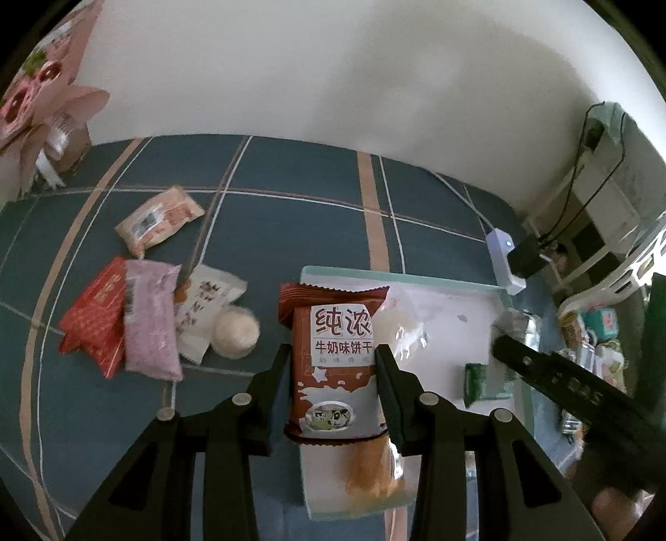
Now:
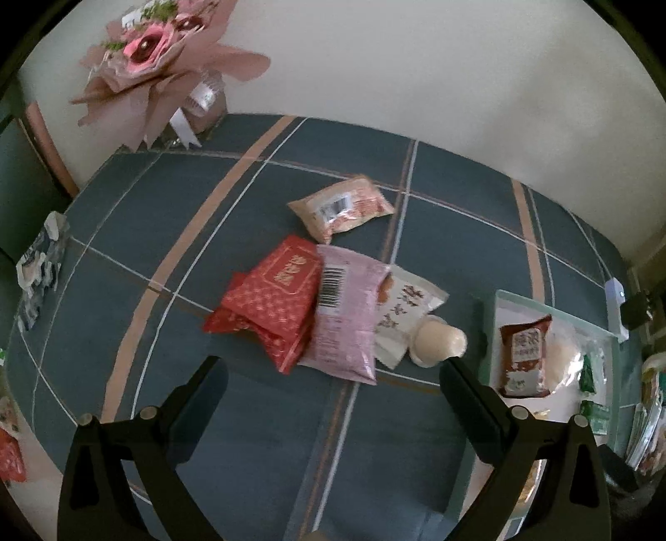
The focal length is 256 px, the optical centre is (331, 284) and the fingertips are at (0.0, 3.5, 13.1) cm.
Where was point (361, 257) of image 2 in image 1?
[155, 264]
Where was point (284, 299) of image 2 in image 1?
[97, 314]
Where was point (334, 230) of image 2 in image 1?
[147, 244]
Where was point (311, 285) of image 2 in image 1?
[120, 299]
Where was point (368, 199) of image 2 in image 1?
[175, 208]
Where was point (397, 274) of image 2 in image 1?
[198, 273]
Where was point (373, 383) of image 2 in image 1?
[179, 378]
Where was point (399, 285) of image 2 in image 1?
[197, 283]
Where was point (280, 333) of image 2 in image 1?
[97, 344]
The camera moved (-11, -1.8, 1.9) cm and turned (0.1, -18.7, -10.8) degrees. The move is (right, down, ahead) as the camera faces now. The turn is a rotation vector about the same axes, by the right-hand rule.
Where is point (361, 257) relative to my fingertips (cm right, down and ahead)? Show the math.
Match in image 1: (155, 264)
Lens distortion: too large to triangulate
Estimated depth ≈ 20.4 cm
Right of the camera = (x − centre x) × depth ÷ focal length = (361 − 331) × 20.4 ÷ 256 = 2.4 cm
Down from the camera = (y − centre y) × depth ÷ focal length = (257 − 284) × 20.4 ÷ 256 = -2.2 cm
From the fingertips = (right, down, depth) − fingertips = (2.4, -2.2, 20.4) − (0.0, 3.5, 13.1) = (2.4, -5.7, 7.3) cm
Between the fingers? no
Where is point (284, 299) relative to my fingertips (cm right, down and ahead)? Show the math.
Match in image 1: (97, 314)
Lens distortion: too large to triangulate
Estimated depth ≈ 18.9 cm
Right of the camera = (x − centre x) × depth ÷ focal length = (284 − 331) × 18.9 ÷ 256 = -3.5 cm
Down from the camera = (y − centre y) × depth ÷ focal length = (299 − 284) × 18.9 ÷ 256 = 1.1 cm
From the fingertips = (right, down, depth) − fingertips = (-3.5, 1.1, 18.9) − (0.0, 3.5, 13.1) = (-3.5, -2.4, 5.8) cm
Between the fingers? no
